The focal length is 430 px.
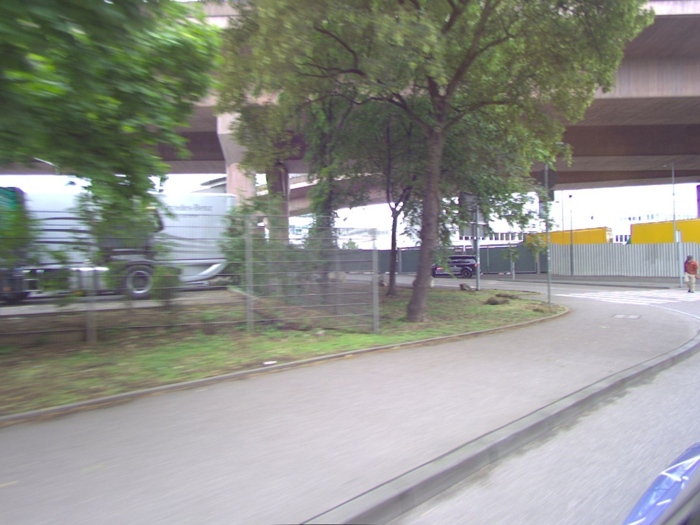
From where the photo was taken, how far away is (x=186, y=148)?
610 cm

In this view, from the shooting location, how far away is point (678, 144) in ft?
128

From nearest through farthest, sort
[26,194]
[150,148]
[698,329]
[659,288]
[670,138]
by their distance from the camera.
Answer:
[150,148]
[26,194]
[698,329]
[659,288]
[670,138]

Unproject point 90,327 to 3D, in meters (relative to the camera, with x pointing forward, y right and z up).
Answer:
(6.66, -4.11, -0.99)

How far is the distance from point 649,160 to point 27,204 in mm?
48892

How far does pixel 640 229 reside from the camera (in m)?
37.8

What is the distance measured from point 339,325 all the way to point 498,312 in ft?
17.8

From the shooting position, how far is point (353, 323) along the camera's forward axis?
8.26 m

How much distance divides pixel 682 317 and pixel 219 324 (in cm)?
1069

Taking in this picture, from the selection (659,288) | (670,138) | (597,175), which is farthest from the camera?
(597,175)

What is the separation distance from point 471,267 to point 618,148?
1836cm

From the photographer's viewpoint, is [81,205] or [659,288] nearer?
[81,205]

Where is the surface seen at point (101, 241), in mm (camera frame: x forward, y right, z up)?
(6670, -3935, 324)

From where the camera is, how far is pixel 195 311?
7.61m

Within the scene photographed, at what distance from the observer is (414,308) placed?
11.4 meters

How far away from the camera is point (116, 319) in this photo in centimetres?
689

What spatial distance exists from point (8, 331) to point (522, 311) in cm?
1116

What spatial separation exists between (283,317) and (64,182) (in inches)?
163

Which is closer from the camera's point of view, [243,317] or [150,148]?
[150,148]

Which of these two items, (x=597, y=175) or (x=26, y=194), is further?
(x=597, y=175)

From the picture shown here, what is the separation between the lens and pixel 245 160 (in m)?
10.2

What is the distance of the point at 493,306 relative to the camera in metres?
13.5

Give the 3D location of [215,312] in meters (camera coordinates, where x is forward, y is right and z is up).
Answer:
(7.68, -2.43, -0.85)
